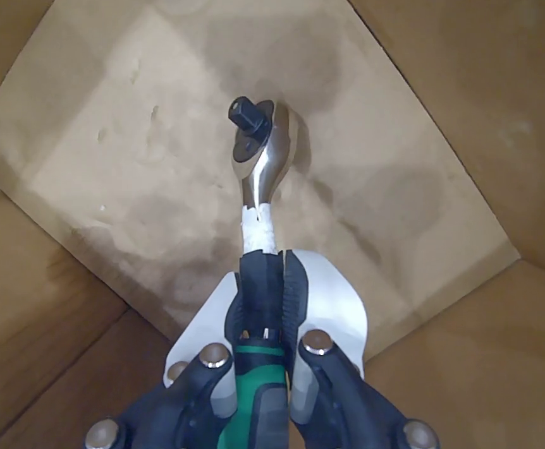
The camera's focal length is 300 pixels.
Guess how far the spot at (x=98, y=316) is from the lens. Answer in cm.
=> 19.5
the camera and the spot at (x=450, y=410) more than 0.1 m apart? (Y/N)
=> Y.
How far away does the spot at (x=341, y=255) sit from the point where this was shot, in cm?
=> 19.1
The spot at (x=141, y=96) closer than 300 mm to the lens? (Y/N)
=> Y.
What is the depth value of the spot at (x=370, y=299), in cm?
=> 19.8
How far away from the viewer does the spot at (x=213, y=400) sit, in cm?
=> 7.7
